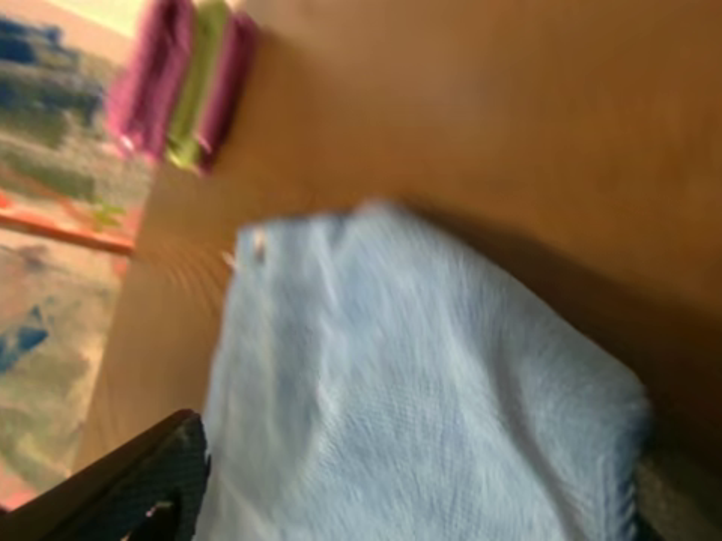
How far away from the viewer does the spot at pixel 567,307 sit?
I'd say 11.7 centimetres.

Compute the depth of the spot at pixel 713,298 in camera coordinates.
The spot at pixel 713,298 sits about 9.0 centimetres away.

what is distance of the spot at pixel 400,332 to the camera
16.3 centimetres from the camera.

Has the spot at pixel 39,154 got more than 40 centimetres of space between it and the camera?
yes

